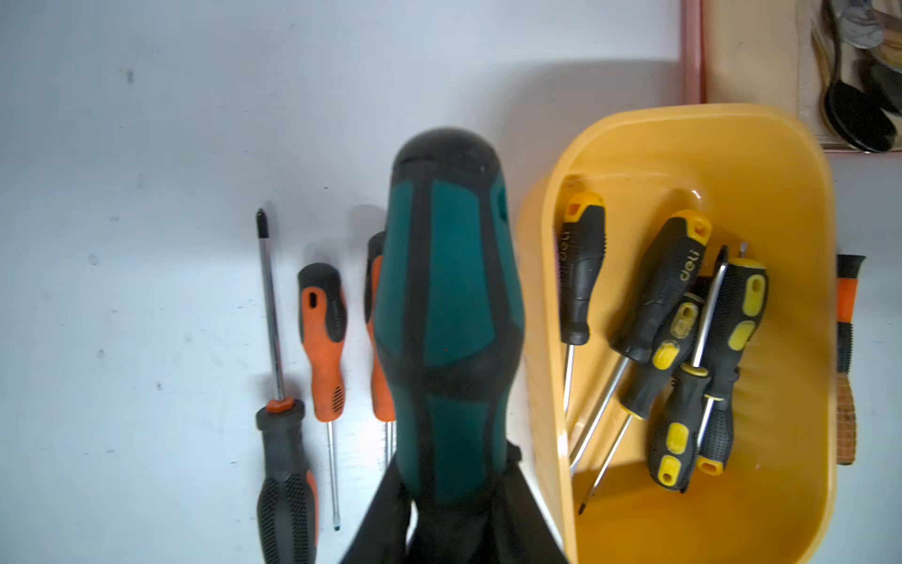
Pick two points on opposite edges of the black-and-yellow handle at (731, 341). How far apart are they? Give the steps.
True size ≈ 14.0 cm
Opposite edges: (701, 469), (751, 259)
Apparent size = √((751 − 701)² + (469 − 259)²) = 216 px
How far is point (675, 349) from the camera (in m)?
0.199
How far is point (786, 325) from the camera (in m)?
0.184
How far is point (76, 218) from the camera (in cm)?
16.6
